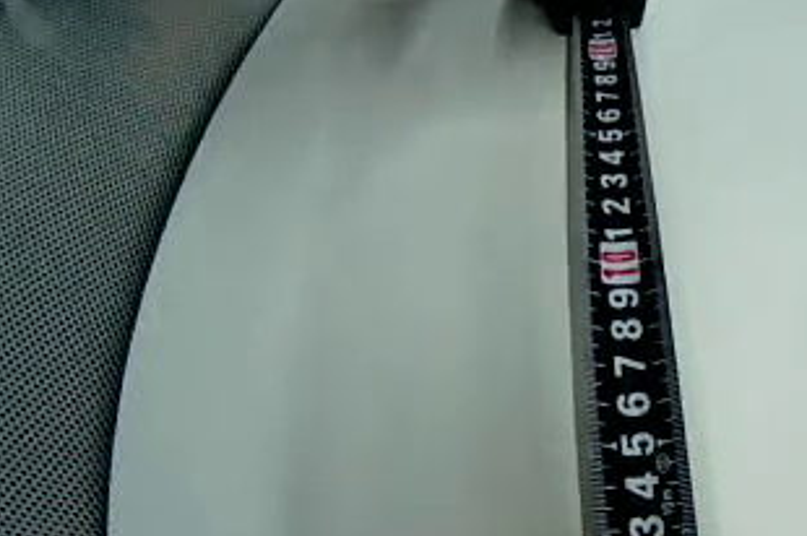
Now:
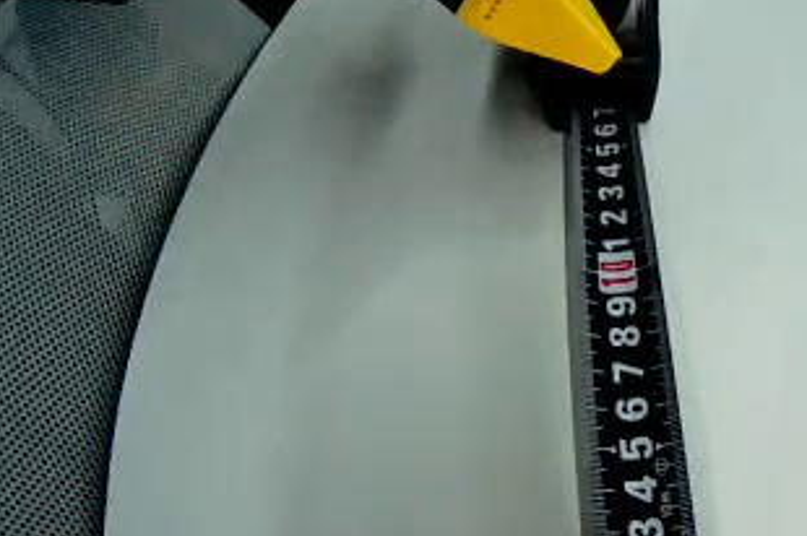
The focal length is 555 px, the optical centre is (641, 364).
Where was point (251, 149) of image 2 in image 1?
[280, 68]
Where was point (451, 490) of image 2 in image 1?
[452, 317]
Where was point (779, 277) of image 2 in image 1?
[753, 149]
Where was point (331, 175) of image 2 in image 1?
[357, 81]
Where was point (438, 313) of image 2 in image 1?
[450, 177]
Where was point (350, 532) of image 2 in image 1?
[354, 360]
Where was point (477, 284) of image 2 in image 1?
[486, 155]
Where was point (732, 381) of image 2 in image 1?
[709, 226]
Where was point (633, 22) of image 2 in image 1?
out of view
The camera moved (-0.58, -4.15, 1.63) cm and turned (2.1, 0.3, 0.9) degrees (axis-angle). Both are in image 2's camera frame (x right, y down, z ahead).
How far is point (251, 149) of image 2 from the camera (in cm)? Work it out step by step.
Same point in image 1: (280, 68)
Lens distortion: too large to triangulate
Estimated depth ~ 20.2 cm
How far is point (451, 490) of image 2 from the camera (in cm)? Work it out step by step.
Same point in image 1: (452, 317)
Lens distortion: too large to triangulate
Estimated depth ~ 14.1 cm
